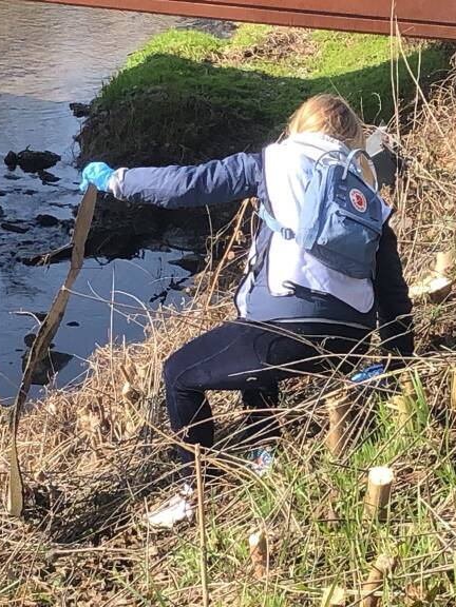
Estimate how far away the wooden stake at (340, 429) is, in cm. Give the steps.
Edges: (339, 392), (338, 458)
True span ≈ 25.4 cm
Span in pixels = √((339 − 338)² + (458 − 392)²) = 66 px
Focal length ≈ 1000 px
Distance from the camera = focal length × true span / span in pixels = 1000 × 25.4 / 66 = 384.8 cm
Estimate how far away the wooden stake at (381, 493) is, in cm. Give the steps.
Edges: (383, 466), (371, 518)
True span ≈ 18.0 cm
Span in pixels = √((383 − 371)² + (518 − 466)²) = 53 px
Distance from the camera = focal length × true span / span in pixels = 1000 × 18.0 / 53 = 339.6 cm
